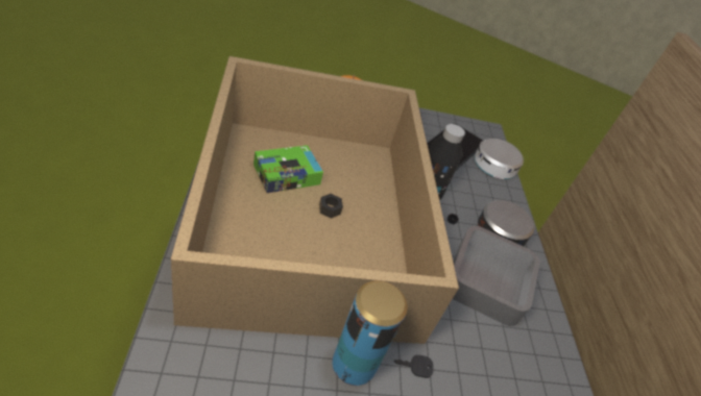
<question>Estimate the distance between the camera and the tray near [496, 275]. Reply in plain English.</question>
<answer>I'd say 0.734 metres.</answer>
<question>What is the depth value of pixel [351, 94]? Reply in plain English.</question>
<answer>Close to 0.822 metres.</answer>
<question>Give me the difference in range between the box near [287, 168] and pixel [455, 353], the first being farther. Reply in plain English.</question>
<answer>Approximately 0.135 metres.</answer>
<question>How far is the can near [507, 221] from where the picture was taken? Reply in plain English.</question>
<answer>I'd estimate 0.777 metres.</answer>
